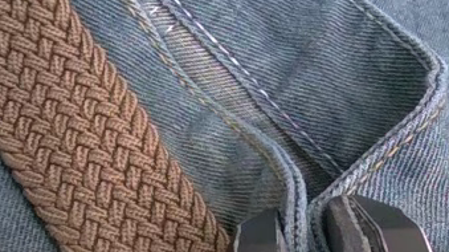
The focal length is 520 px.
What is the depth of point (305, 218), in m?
0.086
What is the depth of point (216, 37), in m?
0.118
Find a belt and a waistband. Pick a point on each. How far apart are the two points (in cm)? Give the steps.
Belt: at (53, 130), depth ≈ 9.5 cm
Waistband: at (384, 143), depth ≈ 10.0 cm
Offset in the image plane ≈ 6.2 cm
Depth offset = 10.0 - 9.5 = 0.5 cm
Distance = sqrt(offset in the image plane^2 + depth offset^2) = sqrt(6.2^2 + 0.5^2) = 6.2 cm
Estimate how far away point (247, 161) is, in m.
0.103
